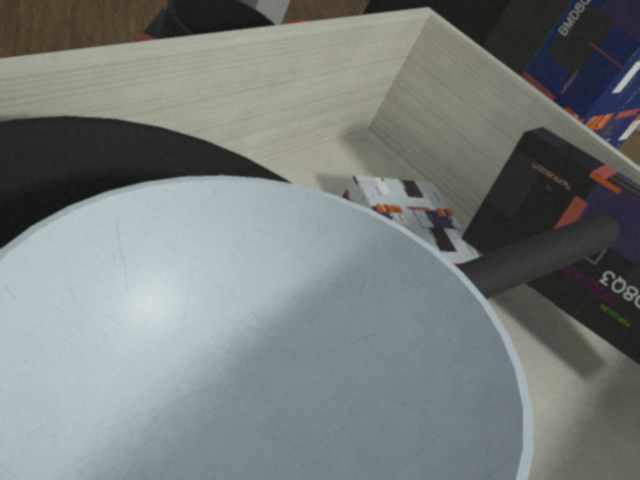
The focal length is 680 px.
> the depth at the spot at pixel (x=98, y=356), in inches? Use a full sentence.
From the lens, the spot at pixel (x=98, y=356) is about 10.0 inches away.
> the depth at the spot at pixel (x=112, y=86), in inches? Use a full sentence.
From the lens, the spot at pixel (x=112, y=86) is about 13.0 inches away.
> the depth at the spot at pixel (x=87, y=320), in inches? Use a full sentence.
From the lens, the spot at pixel (x=87, y=320) is about 9.9 inches away.
